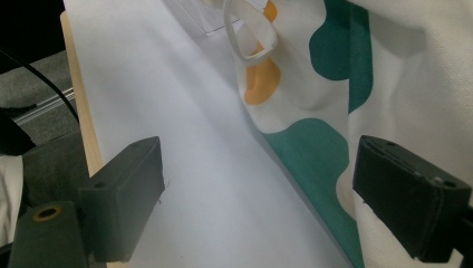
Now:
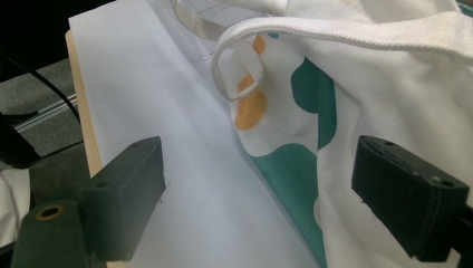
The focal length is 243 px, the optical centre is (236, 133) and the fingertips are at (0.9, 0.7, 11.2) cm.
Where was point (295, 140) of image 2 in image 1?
[312, 114]
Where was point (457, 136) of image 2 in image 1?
out of view
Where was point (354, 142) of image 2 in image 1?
[396, 100]
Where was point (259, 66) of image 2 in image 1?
[271, 33]
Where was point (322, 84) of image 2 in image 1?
[356, 33]
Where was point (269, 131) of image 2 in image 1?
[283, 105]
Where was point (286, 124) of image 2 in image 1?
[302, 96]
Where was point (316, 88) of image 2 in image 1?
[340, 49]
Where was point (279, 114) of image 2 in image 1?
[294, 86]
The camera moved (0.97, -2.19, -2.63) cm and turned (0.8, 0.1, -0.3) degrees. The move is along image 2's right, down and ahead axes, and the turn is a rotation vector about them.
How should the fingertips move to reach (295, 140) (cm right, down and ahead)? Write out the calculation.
In image 1: (312, 114)
Lens distortion: small
Without the rotation = (312, 114) rotated by (-0.8, -0.1, 0.3) degrees = (312, 118)
Parallax in y = 118 − 140 = -22 px
Pixels from centre = 118 − 133 = -15 px
Depth = (focal length × move down − pixels from centre × move ahead) ÷ parallax = (243 × (-2.19) − (-15) × (-2.63)) ÷ (-22) = (-532.17 − 39.45) ÷ (-22) = -571.62 ÷ (-22) = 26.0 cm
Right of the camera = (x − centre x) × depth ÷ focal length = (295 − 236) × 26.0 ÷ 243 = 6.3 cm
Down from the camera = (y − centre y) × depth ÷ focal length = (140 − 133) × 26.0 ÷ 243 = 0.7 cm
From the fingertips = (right, down, depth) − fingertips = (6.3, 0.7, 26.0) − (0.9, 0.7, 11.2) = (5.4, 0.0, 14.8) cm
Between the fingers? no
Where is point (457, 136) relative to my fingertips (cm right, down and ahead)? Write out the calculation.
In image 1: out of view, so can't triangulate
Depth ≈ 12.8 cm
Right of the camera ≈ 11.8 cm
Down from the camera ≈ 0.2 cm
From the fingertips = (right, down, depth) − fingertips = (11.8, 0.2, 12.8) − (0.9, 0.7, 11.2) = (10.9, -0.5, 1.6) cm
Between the fingers? no
